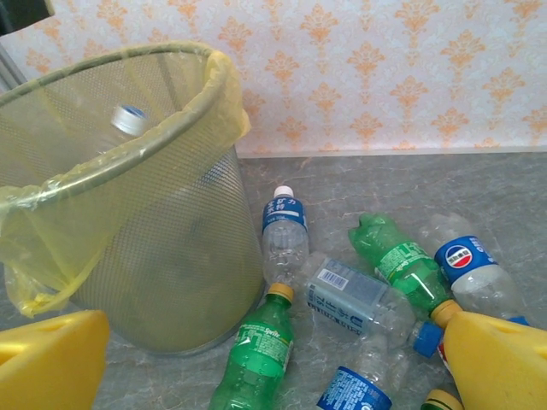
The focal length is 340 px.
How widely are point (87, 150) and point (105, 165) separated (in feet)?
0.802

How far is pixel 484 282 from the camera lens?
1.139 ft

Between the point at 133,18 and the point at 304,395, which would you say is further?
the point at 133,18

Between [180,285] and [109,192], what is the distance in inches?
5.05

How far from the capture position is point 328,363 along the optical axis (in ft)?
1.203

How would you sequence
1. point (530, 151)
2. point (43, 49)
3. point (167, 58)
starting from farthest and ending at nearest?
point (43, 49)
point (530, 151)
point (167, 58)

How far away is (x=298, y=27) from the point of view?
1.745 ft

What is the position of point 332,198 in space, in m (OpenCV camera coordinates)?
(0.092, -0.006, 0.552)

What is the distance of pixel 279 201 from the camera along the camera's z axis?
483 millimetres

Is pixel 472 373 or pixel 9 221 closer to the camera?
pixel 472 373

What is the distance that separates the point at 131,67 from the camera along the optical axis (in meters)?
0.382

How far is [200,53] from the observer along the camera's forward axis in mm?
326

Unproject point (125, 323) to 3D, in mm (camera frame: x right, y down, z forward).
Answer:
(-150, 120, 329)

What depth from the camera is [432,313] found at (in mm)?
351

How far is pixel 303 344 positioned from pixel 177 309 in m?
0.155

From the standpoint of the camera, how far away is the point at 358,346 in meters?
0.326

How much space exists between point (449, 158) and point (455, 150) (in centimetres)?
4.0
